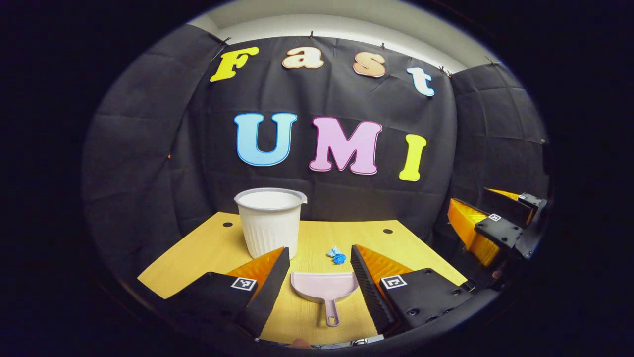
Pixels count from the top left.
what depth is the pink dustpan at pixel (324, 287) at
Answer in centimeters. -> 35.4cm
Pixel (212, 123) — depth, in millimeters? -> 648mm
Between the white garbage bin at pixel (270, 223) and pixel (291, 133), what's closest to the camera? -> the white garbage bin at pixel (270, 223)
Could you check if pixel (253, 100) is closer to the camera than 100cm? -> yes
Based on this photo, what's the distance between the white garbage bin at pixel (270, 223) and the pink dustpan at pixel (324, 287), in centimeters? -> 26.4cm
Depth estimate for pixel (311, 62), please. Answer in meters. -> 0.620m
